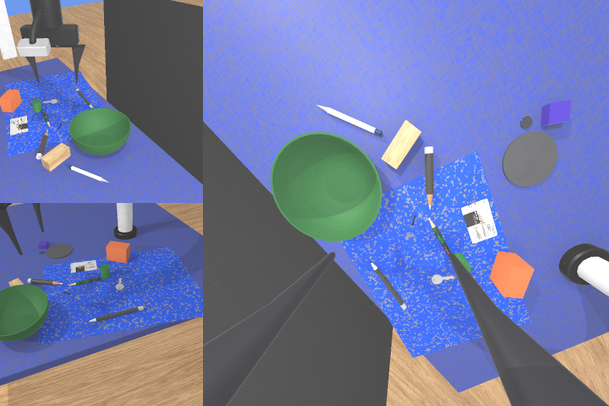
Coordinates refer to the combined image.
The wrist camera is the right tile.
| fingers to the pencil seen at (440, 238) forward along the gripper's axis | 16.8 centimetres. |
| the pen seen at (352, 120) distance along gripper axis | 16.7 centimetres. |
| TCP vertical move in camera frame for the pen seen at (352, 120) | Up. |
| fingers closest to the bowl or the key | The bowl. |
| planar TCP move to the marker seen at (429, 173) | Right by 5.2 centimetres; up by 5.8 centimetres. |
